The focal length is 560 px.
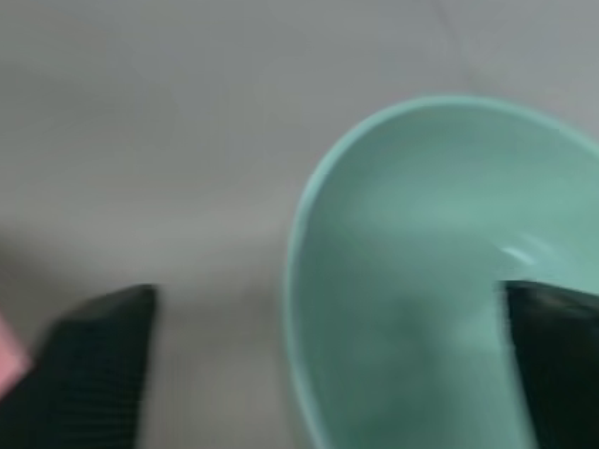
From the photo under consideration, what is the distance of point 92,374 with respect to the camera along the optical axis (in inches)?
2.79

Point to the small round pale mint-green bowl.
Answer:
[500,327]

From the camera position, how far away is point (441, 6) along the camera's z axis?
0.282 meters

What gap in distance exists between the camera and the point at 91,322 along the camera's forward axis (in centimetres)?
7.7

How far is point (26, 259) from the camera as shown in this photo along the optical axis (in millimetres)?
154

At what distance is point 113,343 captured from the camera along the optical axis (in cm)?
7.8

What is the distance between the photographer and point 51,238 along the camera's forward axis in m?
0.159

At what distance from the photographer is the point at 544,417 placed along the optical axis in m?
0.086

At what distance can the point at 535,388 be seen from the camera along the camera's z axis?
0.089 meters
